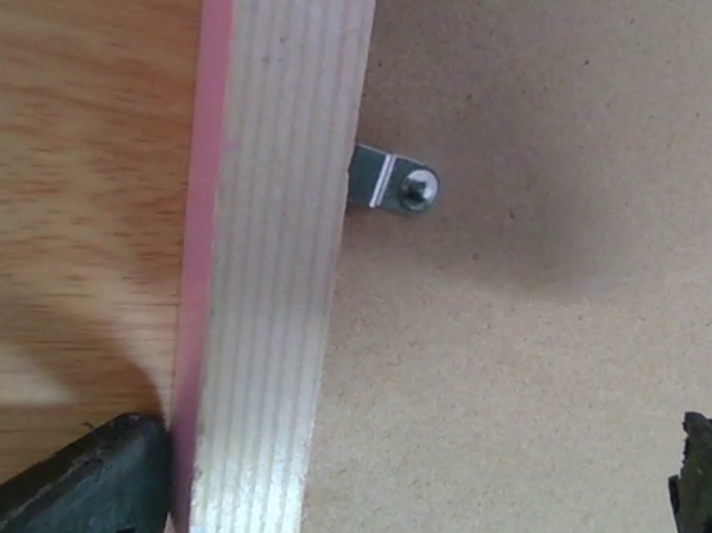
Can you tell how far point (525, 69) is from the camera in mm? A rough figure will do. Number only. 102
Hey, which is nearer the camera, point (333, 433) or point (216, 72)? point (216, 72)
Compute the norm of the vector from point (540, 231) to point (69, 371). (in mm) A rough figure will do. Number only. 78
